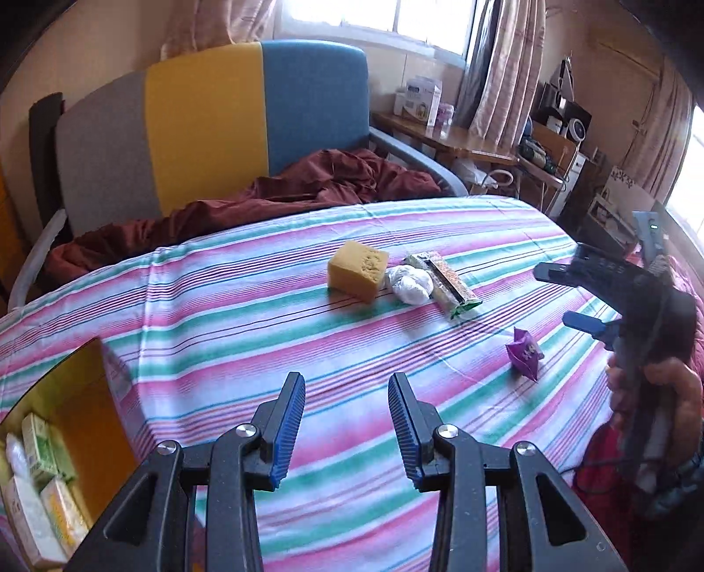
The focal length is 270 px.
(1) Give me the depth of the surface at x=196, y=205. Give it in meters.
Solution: 0.342 m
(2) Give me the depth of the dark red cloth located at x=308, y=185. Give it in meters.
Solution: 0.493 m
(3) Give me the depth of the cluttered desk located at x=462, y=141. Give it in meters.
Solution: 0.882 m
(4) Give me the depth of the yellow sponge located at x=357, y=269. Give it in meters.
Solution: 0.282 m
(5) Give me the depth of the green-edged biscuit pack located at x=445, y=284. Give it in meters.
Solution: 0.304 m
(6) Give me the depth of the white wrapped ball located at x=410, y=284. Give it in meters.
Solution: 0.276 m
